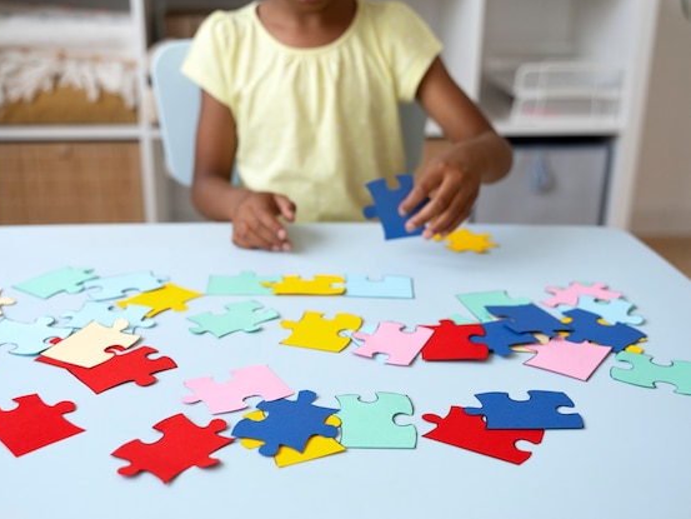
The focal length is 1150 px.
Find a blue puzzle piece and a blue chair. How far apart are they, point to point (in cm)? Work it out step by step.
Blue puzzle piece: pixel (526, 412), depth ≈ 84.4 cm
Blue chair: pixel (188, 114), depth ≈ 149.1 cm
Gap in the image plane ≈ 43.2 cm
Depth gap = 149.1 - 84.4 = 64.7 cm
Total distance = √(gap in the image plane² + depth gap²) = √(43.2² + 64.7²) = 77.8 cm
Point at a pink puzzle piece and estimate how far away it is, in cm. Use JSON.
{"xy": [238, 389], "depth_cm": 87.6}
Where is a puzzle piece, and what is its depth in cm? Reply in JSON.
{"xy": [118, 369], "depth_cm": 90.4}
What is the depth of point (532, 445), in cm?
81.1
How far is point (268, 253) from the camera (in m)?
1.161
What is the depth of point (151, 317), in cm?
100.1
